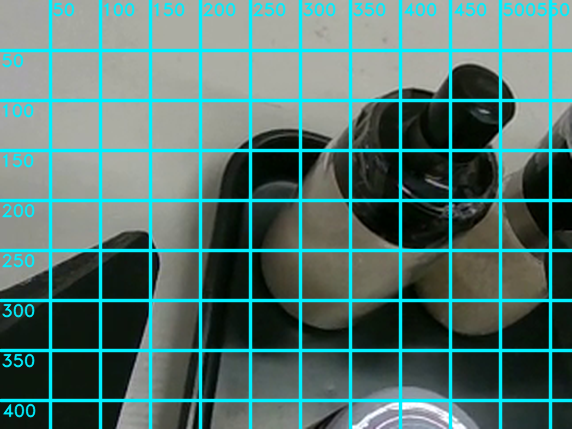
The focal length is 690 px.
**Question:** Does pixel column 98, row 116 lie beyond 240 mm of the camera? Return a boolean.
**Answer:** true

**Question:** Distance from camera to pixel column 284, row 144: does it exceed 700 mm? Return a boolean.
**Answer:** false

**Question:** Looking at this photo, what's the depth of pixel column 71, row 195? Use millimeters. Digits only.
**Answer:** 312

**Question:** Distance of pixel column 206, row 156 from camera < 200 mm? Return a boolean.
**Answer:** false

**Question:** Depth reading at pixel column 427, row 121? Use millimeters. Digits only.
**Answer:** 226

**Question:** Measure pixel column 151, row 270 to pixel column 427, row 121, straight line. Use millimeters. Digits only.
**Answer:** 112

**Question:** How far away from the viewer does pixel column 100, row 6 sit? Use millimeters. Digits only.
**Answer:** 361

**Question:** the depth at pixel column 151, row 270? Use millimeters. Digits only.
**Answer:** 155

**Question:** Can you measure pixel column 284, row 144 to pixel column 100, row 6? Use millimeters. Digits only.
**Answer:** 123

